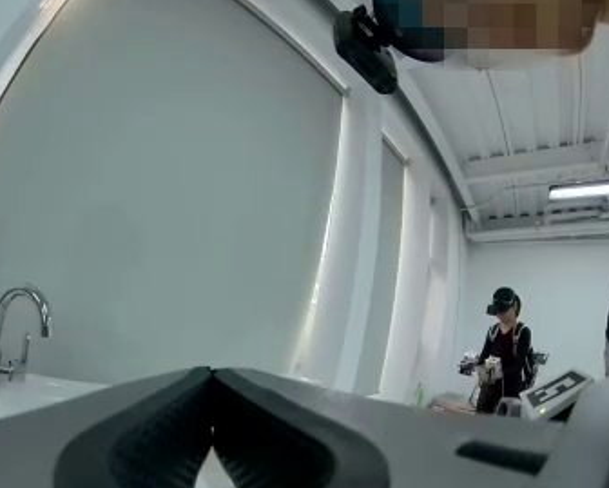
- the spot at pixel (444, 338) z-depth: 9 feet
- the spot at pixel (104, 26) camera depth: 2 feet
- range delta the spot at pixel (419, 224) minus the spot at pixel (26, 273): 7 feet
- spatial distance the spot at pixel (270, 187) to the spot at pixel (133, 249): 2 feet
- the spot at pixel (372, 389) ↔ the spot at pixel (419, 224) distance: 5 feet
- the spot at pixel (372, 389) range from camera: 7 feet
